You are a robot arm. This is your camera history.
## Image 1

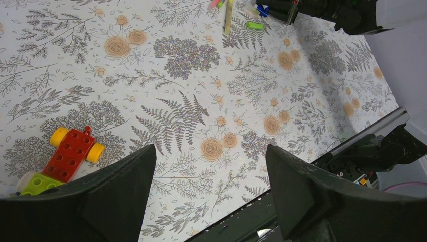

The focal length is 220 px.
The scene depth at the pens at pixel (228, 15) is 47 centimeters.
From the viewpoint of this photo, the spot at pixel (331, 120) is 53 centimeters away.
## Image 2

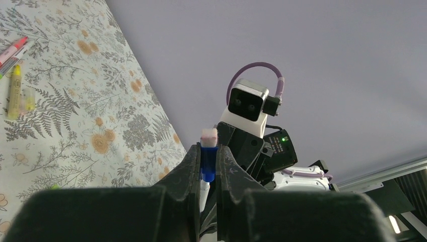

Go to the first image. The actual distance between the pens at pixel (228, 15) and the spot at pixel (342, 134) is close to 39 centimeters.
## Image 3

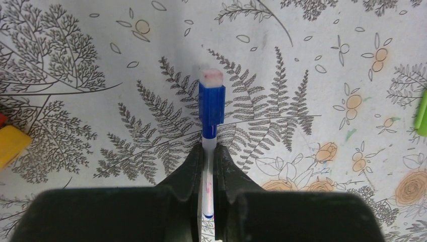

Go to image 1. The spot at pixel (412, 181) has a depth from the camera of 59 centimeters.
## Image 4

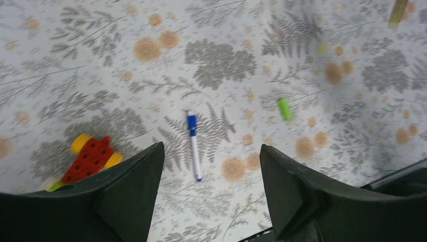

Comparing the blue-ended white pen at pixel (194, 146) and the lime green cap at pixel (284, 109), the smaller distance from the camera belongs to the blue-ended white pen.
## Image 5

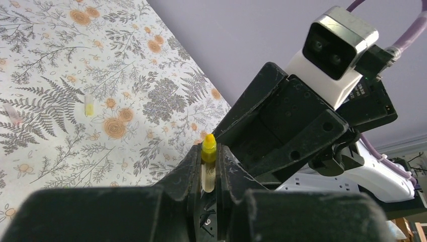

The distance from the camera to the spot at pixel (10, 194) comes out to 29 centimeters.
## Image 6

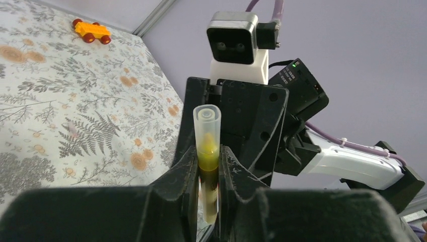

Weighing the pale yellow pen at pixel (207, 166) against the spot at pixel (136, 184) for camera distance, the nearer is the pale yellow pen at pixel (207, 166).
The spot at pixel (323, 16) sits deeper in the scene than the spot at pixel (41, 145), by 32 centimeters.
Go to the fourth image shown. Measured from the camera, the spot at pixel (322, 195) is 7 centimeters away.
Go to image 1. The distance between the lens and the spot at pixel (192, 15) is 44 centimeters.
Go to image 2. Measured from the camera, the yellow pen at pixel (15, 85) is 34 centimeters away.
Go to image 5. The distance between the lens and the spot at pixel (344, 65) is 16 centimeters.
